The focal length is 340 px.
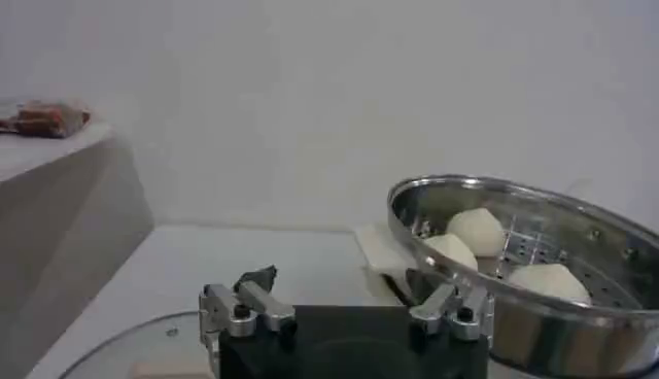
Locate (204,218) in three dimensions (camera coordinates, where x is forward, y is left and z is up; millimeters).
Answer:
(756, 274, -64)

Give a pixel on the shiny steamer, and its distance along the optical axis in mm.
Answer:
(577,313), 245 mm

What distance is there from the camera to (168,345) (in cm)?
44.1

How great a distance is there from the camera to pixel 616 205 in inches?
29.97

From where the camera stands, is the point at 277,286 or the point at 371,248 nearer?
the point at 371,248

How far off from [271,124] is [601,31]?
2.091 feet

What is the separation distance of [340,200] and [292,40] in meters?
0.33

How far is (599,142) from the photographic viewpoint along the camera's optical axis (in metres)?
0.70

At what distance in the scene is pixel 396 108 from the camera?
0.66 metres

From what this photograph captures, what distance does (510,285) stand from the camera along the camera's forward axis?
257 millimetres

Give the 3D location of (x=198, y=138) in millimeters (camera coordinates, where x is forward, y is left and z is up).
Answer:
(685, 261, 104)

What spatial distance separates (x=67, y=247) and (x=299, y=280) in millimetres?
585

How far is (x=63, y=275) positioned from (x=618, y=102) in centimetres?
128.0

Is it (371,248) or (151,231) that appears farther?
(151,231)

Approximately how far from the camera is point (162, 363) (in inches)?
14.17

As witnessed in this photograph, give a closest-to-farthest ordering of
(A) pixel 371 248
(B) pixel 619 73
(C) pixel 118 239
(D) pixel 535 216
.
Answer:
(A) pixel 371 248 → (D) pixel 535 216 → (B) pixel 619 73 → (C) pixel 118 239

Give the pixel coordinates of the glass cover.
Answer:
(124,355)

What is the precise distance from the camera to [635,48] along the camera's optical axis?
2.077 ft

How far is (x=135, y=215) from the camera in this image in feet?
2.47
